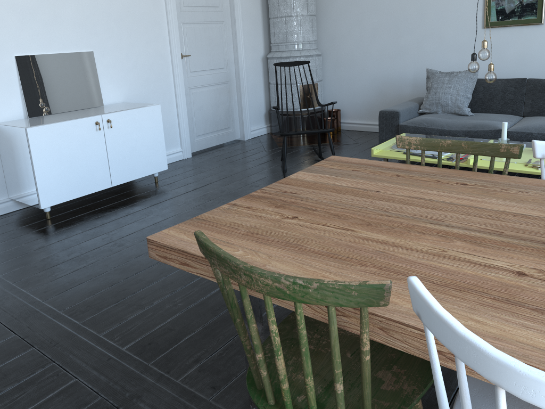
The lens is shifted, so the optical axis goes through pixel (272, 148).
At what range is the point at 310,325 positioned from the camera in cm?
133

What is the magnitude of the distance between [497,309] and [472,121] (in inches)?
149

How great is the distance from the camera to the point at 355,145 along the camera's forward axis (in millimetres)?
5378

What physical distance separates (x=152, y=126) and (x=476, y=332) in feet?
12.2

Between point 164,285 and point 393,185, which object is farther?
point 164,285

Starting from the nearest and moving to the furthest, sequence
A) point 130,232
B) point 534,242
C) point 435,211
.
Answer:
point 534,242, point 435,211, point 130,232

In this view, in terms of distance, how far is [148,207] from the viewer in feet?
12.2

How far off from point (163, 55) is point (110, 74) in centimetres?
68

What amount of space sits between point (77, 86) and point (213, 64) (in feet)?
5.90

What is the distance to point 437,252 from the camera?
3.68 ft

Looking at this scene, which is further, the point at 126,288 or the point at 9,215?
the point at 9,215

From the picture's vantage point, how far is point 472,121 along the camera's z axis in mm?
4343

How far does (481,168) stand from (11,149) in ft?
11.1

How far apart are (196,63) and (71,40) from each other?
153 cm

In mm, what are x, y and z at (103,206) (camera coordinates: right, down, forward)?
(-1382, 472, 3833)

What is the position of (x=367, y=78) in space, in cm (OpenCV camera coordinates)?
(121, -89, 597)

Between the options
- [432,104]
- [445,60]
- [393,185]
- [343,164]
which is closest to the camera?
[393,185]

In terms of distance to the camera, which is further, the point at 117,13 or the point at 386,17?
the point at 386,17

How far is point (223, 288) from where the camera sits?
1056 mm

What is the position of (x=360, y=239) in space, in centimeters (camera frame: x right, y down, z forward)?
(23, 24, 122)

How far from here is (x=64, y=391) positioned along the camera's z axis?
1.76 metres

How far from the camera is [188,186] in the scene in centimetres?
422

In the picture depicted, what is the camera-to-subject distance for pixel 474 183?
1.59 m
